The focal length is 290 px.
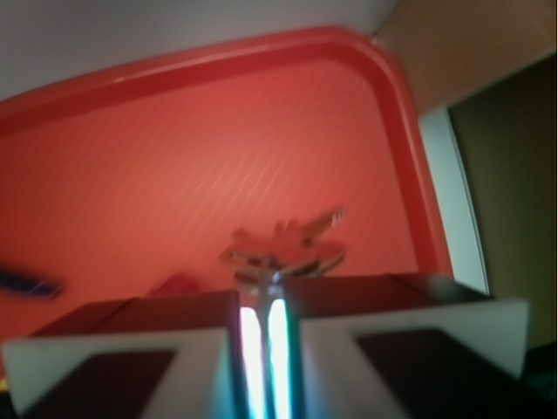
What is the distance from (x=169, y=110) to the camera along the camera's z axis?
192mm

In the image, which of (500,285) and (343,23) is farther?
(500,285)

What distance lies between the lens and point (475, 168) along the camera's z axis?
217mm

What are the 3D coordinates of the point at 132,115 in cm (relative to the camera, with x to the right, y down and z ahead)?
(-8.9, -6.6, 18.9)

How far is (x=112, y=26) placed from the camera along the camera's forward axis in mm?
151

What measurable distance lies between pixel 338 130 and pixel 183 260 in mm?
141

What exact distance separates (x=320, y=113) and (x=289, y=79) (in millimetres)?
32

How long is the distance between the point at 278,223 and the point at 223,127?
0.08m

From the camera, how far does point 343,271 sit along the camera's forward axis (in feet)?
0.67

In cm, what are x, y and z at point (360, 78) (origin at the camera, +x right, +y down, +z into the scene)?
(6.9, -9.7, 20.4)

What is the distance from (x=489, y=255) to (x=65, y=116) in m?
0.34

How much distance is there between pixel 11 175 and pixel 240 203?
15.6 cm

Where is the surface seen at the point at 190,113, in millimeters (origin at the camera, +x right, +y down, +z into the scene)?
(-51, -68, 194)

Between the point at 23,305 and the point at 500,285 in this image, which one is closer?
the point at 23,305

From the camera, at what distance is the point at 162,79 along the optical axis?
0.606 feet

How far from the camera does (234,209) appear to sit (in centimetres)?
19.7

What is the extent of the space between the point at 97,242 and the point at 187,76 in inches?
4.94

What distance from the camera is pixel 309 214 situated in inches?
7.98

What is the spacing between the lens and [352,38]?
7.32 inches

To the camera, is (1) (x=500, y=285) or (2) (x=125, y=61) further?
(1) (x=500, y=285)

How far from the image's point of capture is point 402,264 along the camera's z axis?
209mm
